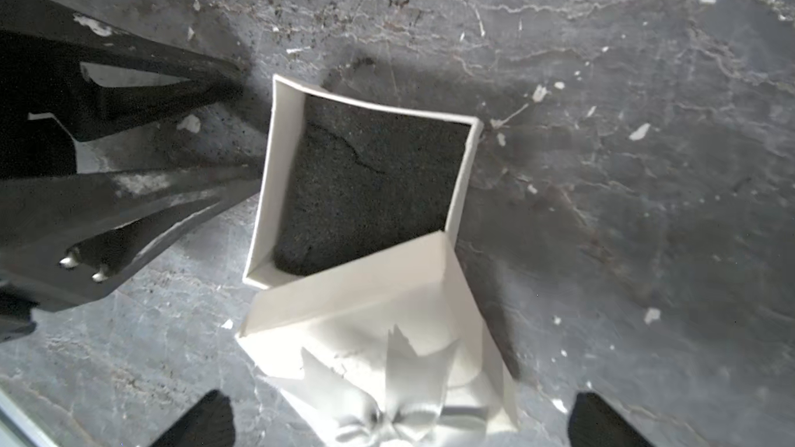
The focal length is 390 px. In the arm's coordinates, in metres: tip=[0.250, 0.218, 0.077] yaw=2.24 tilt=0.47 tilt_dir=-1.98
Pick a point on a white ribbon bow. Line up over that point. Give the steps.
White ribbon bow: pixel (441, 428)
Where the gripper would land: (442, 365)
Gap right in the image ≈ -0.001 m
Gap up in the image ≈ -0.024 m
Image right, in the arm's axes = (cos(yaw), sin(yaw)) = (cos(2.24), sin(2.24)) = (-0.620, 0.784)
Image up, in the arm's axes = (-sin(yaw), cos(yaw)) = (-0.784, -0.620)
Move = gap right × image right + gap up × image up = -0.001 × (-0.620, 0.784) + (-0.024) × (-0.784, -0.620) = (0.019, 0.014) m
Goal = tip + move = (0.250, 0.218) + (0.019, 0.014) = (0.269, 0.232) m
Distance to move = √(0.019² + 0.014²) = 0.024 m
Lined up already (within 0.02 m)? 0.024 ≥ 0.02, so no
